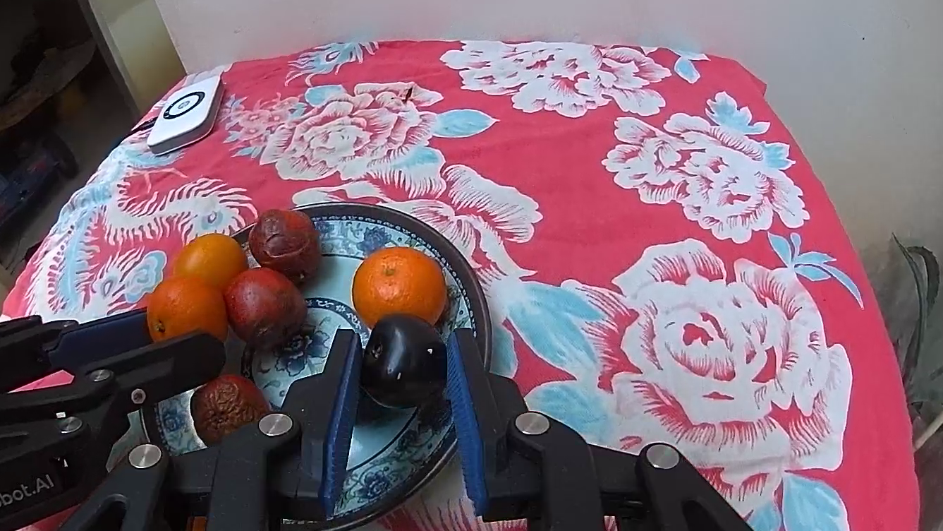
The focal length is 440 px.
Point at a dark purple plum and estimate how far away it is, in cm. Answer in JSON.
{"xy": [406, 359], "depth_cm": 11.9}
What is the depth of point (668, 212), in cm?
18.7
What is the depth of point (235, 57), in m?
0.396
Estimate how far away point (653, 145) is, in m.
0.223
